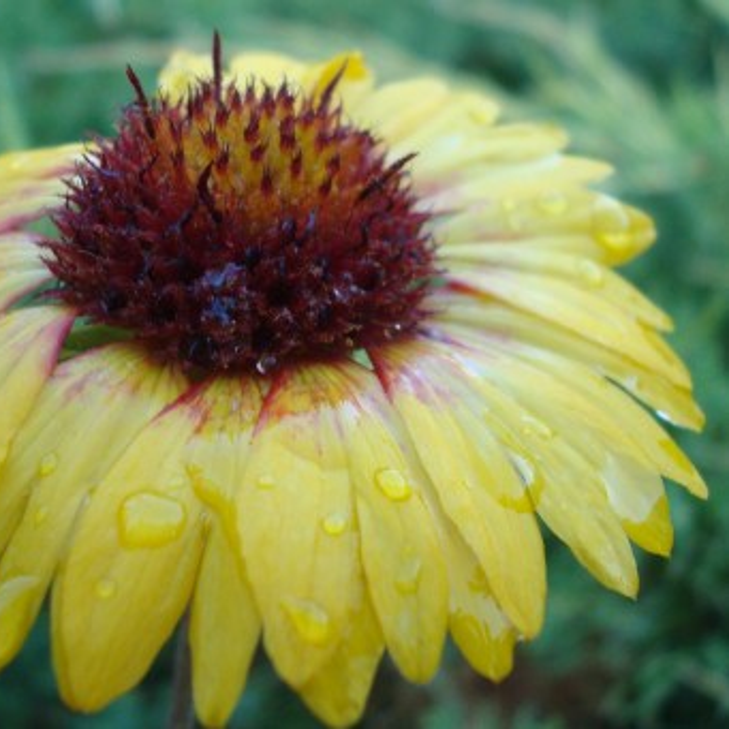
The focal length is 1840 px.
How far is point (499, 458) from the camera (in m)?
0.133
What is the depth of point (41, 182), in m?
0.162
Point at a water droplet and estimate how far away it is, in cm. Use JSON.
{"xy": [150, 520], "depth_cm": 12.5}
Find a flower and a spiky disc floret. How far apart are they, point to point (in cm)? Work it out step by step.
Flower: pixel (259, 390), depth: about 13.8 cm
Spiky disc floret: pixel (242, 229), depth: about 14.2 cm
Gap in the image plane: about 1.2 cm
Depth gap = 14.2 - 13.8 = 0.4 cm
Total distance = sqrt(gap in the image plane^2 + depth gap^2) = sqrt(1.2^2 + 0.4^2) = 1.3 cm
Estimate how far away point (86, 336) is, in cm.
14.6
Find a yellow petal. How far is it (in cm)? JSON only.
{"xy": [223, 561], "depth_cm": 12.5}
